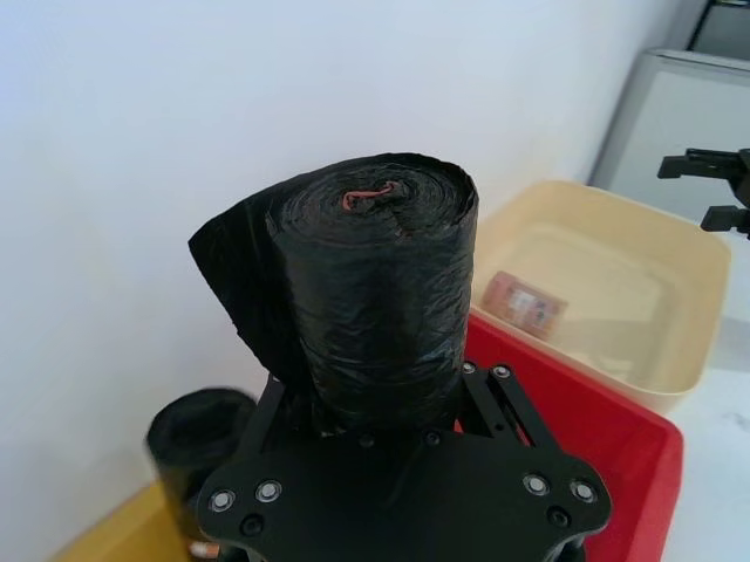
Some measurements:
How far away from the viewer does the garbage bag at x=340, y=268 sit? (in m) 0.09 m
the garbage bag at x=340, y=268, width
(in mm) 61 mm
